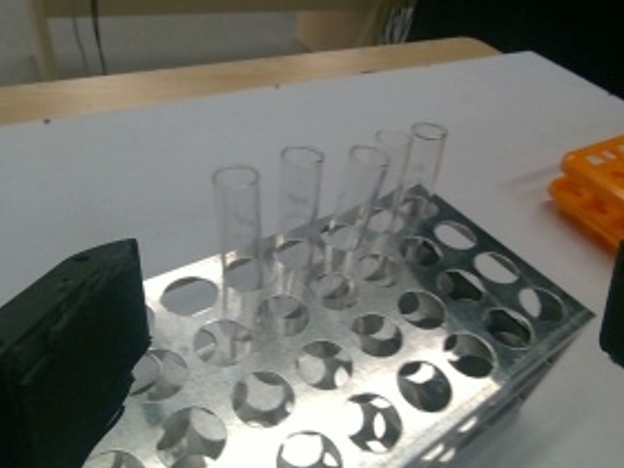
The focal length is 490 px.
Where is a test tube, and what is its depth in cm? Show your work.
Position in the image: (429, 134)
Opposite edges: (415, 215), (430, 123)
Size in pixels = √((430 - 415)² + (215 - 123)²) = 93 px
Actual size ≈ 4.2 cm
Depth = focal length · actual size / size in pixels = 490 · 4.2 / 93 = 22.1 cm
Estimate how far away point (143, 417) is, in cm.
13.7
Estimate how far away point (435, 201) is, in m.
0.24
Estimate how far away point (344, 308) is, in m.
0.18
